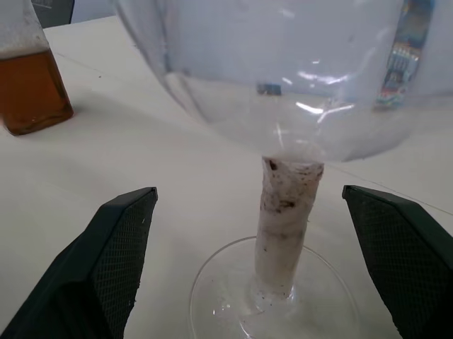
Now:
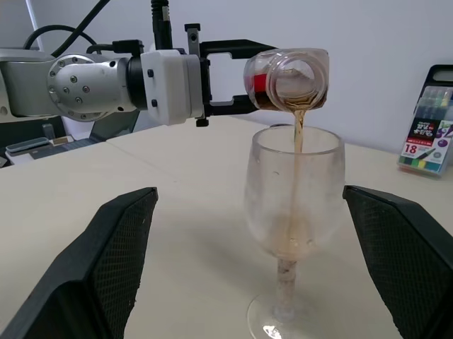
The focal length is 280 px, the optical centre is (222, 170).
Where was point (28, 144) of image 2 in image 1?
out of view
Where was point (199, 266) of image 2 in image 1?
[102, 200]
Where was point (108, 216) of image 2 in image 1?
on the gripper
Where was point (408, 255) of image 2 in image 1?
on the gripper
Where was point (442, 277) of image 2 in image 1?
on the gripper
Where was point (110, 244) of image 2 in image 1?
on the gripper
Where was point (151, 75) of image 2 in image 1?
out of view
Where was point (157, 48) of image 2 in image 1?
out of view
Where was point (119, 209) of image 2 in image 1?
on the gripper
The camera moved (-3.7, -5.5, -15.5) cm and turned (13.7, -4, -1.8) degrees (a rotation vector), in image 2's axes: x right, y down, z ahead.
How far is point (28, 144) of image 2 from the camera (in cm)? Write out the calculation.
Match in image 1: out of view, so can't triangulate
Depth by eye ≈ 103.0 cm
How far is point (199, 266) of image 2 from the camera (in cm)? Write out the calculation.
Match in image 1: (102, 200)
Lens distortion: small
Corrected for the turn = (102, 200) rotated by (-13.7, 4, 1.8) degrees = (117, 265)
Disparity in x = 117 - 199 = -82 px
Pixels from centre = 117 - 222 = -105 px
Depth = (focal length × move right - pixels from centre × move ahead) / disparity = (280 × (-3.7) - (-105) × (-15.5)) / (-82) = (-1036 - 1627.5) / (-82) = -2663.5 / (-82) = 32.5 cm
